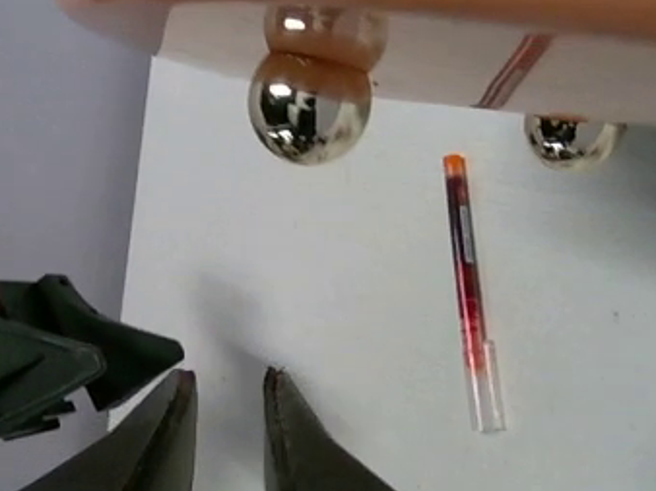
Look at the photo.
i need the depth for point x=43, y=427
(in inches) ~17.4 in.
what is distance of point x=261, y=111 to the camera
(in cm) ~14.0 cm.
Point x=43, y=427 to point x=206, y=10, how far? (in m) ~0.395 m.
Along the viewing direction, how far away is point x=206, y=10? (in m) ~0.109 m.
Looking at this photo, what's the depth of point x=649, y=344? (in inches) ~12.3 in.
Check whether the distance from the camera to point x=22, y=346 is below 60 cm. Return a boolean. True
